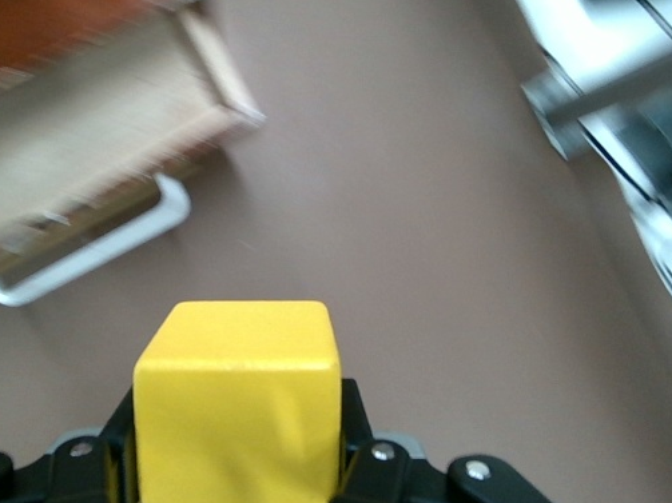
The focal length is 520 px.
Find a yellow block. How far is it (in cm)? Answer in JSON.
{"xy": [237, 379], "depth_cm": 12.3}
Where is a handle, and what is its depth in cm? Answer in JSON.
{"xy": [171, 210], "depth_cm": 40.9}
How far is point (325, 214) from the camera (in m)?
0.568
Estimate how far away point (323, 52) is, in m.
0.576
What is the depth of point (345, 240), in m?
0.569
